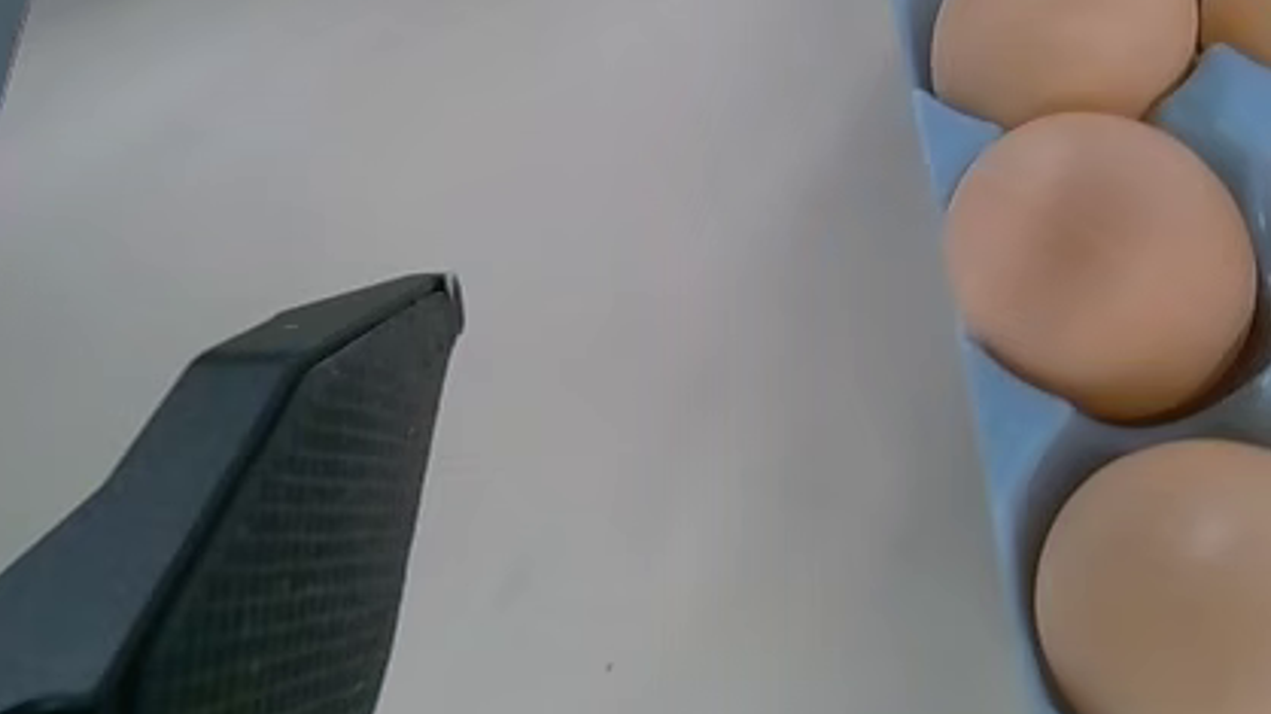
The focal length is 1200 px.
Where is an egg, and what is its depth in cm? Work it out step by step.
Pixel: (1093, 244)
Endpoints: (980, 156), (1225, 370)
Size in the image = √((1225 - 980)² + (370 - 156)²) = 325 px
Actual size ≈ 4.2 cm
Distance = focal length · actual size / size in the image = 1200 · 4.2 / 325 = 15.5 cm
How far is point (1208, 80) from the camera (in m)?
0.177
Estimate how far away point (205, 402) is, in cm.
7.0
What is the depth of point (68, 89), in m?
0.252
